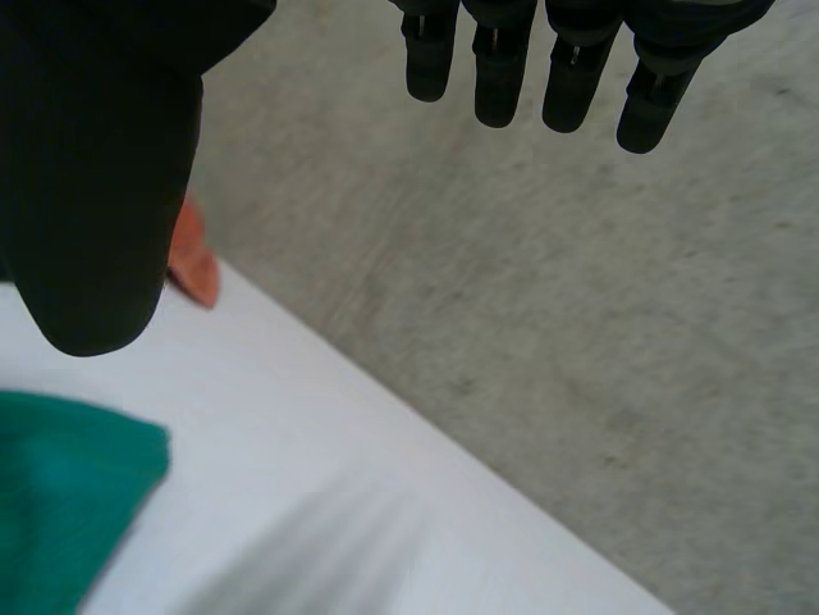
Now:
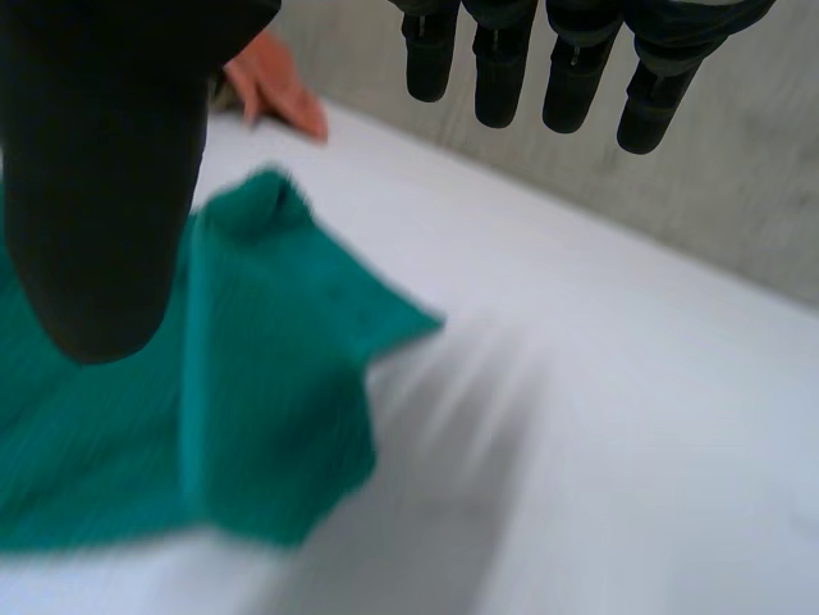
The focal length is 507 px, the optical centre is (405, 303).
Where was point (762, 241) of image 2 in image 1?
[575, 488]
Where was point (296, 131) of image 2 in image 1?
[184, 293]
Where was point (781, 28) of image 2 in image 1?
[596, 321]
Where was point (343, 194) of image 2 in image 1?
[204, 370]
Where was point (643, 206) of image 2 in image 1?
[483, 433]
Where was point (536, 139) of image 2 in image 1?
[405, 351]
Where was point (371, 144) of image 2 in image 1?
[255, 319]
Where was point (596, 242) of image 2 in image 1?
[434, 461]
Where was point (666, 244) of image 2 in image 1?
[498, 472]
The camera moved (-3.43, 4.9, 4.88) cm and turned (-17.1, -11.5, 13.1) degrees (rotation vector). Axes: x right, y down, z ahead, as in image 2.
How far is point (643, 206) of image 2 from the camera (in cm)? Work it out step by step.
Match in image 1: (483, 433)
Lens distortion: small
With the camera's turn undone = (483, 433) rotated by (17.1, 11.5, -13.1) degrees = (600, 249)
Shift in x = 600 - 643 = -43 px
Pixels from centre = 600 - 405 = 195 px
Depth = (focal length * move right - pixels from centre * move ahead) / shift = (507 * (-3.43) - 195 * 4.88) / (-43) = (-1739.01 - 951.6) / (-43) = -2690.61 / (-43) = 62.6 cm
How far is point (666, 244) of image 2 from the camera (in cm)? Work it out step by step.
Match in image 1: (498, 472)
Lens distortion: small
With the camera's turn undone = (498, 472) rotated by (17.1, 11.5, -13.1) degrees = (621, 284)
Shift in x = 621 - 666 = -45 px
Pixels from centre = 621 - 405 = 216 px
Depth = (focal length * move right - pixels from centre * move ahead) / shift = (507 * (-3.43) - 216 * 4.88) / (-45) = (-1739.01 - 1054.08) / (-45) = -2793.09 / (-45) = 62.1 cm
